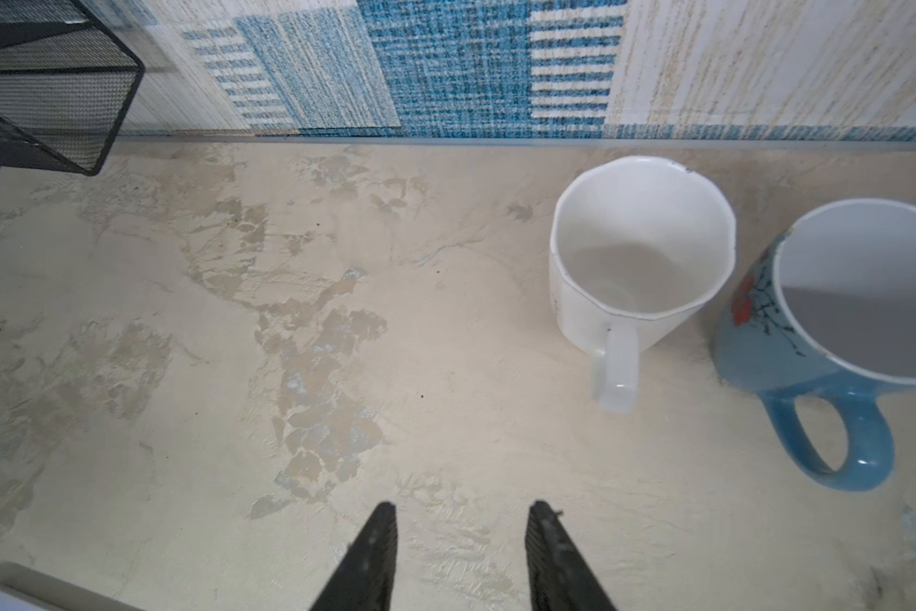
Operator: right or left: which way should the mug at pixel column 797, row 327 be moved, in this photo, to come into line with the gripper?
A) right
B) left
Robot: B) left
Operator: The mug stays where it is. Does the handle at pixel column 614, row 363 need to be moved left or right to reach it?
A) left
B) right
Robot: B) right
